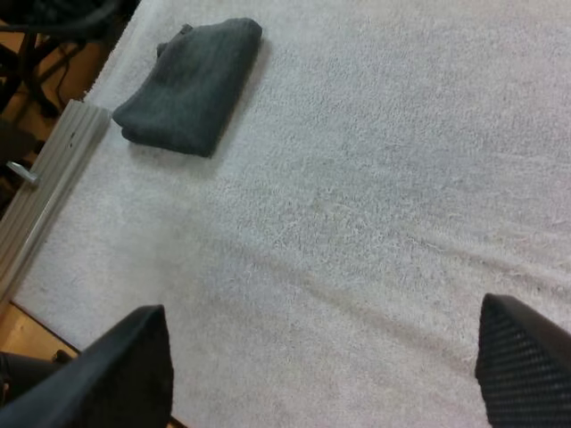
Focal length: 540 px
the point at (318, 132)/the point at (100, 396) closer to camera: the point at (100, 396)
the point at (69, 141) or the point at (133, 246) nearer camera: the point at (133, 246)
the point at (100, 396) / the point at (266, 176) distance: 44.4cm
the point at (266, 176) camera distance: 51.8cm
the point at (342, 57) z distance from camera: 52.8cm
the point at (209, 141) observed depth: 56.3cm
